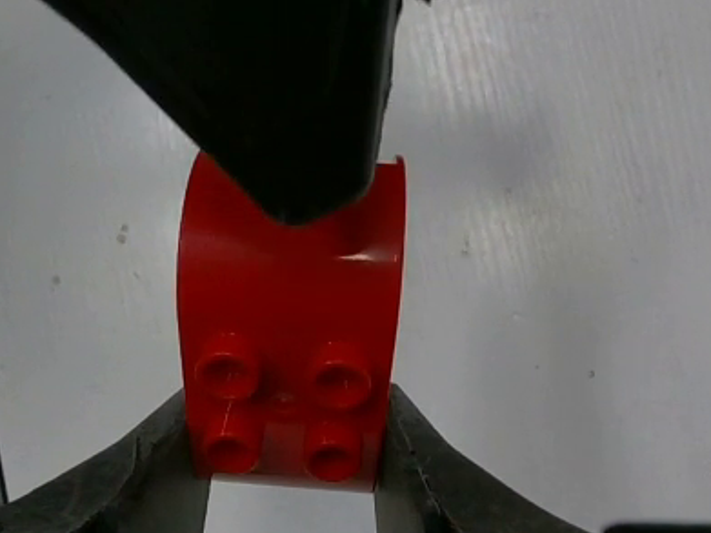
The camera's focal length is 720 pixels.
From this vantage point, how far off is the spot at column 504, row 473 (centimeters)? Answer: 31.0 centimeters
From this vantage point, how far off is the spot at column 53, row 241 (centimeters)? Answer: 34.1 centimeters
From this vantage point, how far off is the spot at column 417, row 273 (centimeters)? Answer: 32.1 centimeters
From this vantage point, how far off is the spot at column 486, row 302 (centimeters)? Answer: 31.7 centimeters
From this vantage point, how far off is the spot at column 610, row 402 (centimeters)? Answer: 30.8 centimeters
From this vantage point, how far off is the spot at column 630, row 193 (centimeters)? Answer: 31.5 centimeters
